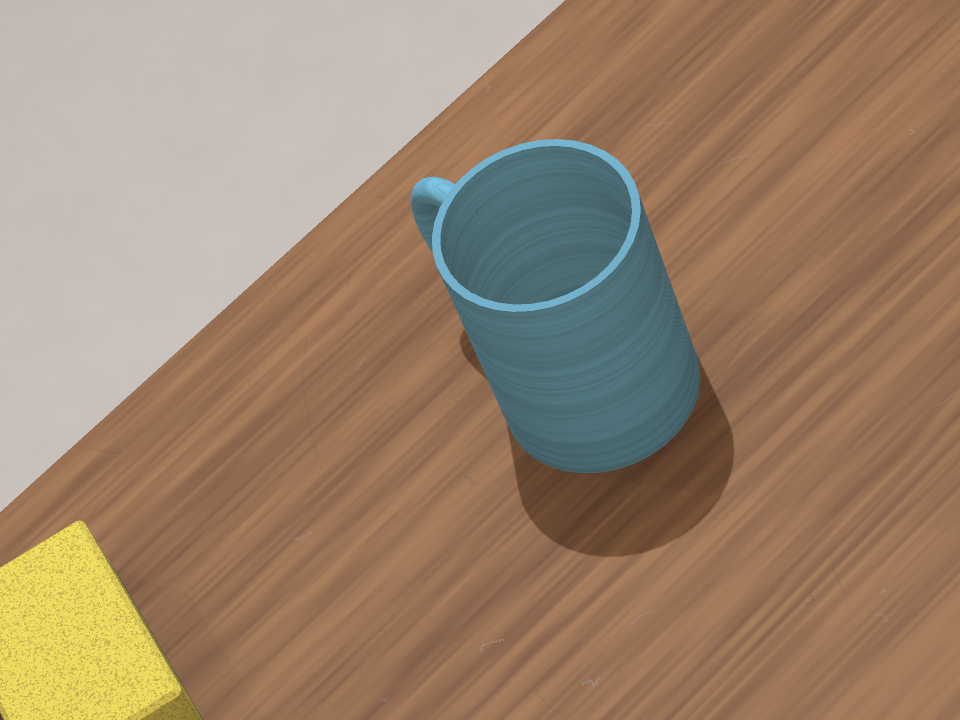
Measured from the camera, the mug located at column 584, row 345 is 1.15 meters away.
The distance of the spot at column 23, row 689 from the mug located at column 584, row 345 is about 0.23 meters.
In the comparison between the spot at column 134, row 170 and the spot at column 690, row 393, the closer to the camera is the spot at column 690, row 393.
